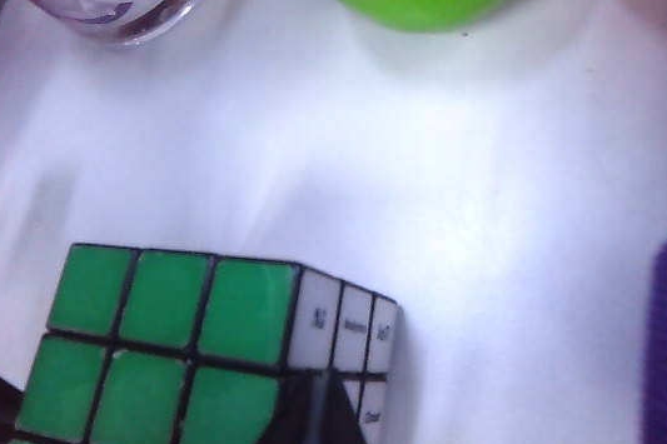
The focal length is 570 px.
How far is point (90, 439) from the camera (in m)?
0.104
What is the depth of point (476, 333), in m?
0.146
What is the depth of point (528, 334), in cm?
14.2
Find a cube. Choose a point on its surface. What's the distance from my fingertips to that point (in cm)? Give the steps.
Where the fingertips would meet: at (319, 379), depth ≈ 9.6 cm
Cube: at (172, 353), depth ≈ 10.3 cm
Ahead = object depth - fingertip depth = 10.3 - 9.6 = 0.7 cm
Right of the fingertips ≈ -2.7 cm
Down from the fingertips ≈ -0.2 cm
Straight-line distance = √(ahead² + right² + down²) = √(0.7² + (-2.7)² + (-0.2)²) = 2.8 cm
